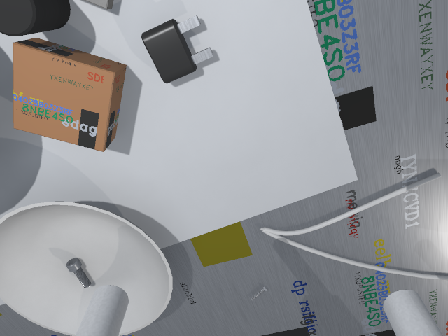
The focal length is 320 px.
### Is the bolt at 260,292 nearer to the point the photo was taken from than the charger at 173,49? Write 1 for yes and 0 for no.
0

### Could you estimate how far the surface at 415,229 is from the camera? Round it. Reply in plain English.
From the viewpoint of this photo, the surface at 415,229 is 31cm away.

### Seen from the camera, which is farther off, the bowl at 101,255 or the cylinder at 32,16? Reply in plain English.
Looking at the bowl at 101,255 and the cylinder at 32,16, the one further back is the bowl.

